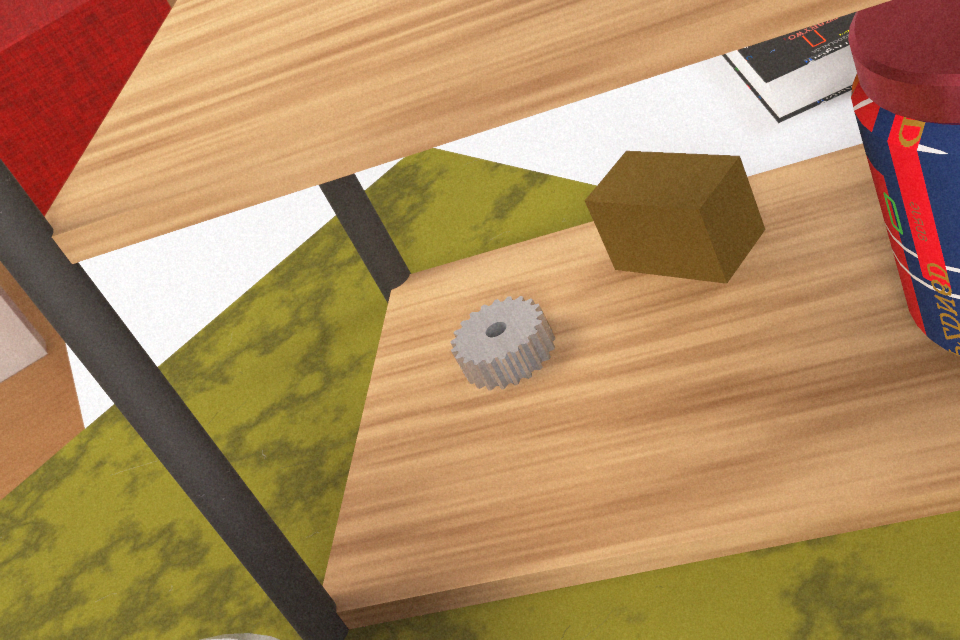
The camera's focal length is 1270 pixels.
[request] Which of these is closer to the viewer: point (65, 106) or the gear at (503, 343)? Answer in JSON.
[reply] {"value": "gear at (503, 343)"}
[request] From the camera's viewpoint, is point (713, 319) closer in than point (315, 403)? Answer in JSON.
[reply] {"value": true}
[request] Can you tell if the block at (677, 214) is closer to the camera than point (154, 348)? Answer in JSON.
[reply] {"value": true}
[request] How far off is point (430, 497) from whoever took this picture in centimetres? Answer in JSON.
[reply] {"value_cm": 42.2}
[request] Which one is closer to the lens, point (499, 300) or point (377, 621), in this image? Answer in JSON.
[reply] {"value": "point (377, 621)"}
[request] Give the 3D distance separating point (713, 319) and the gear at (503, 343). I need it in centimetres. Answer in JSON.
[reply] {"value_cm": 7.3}
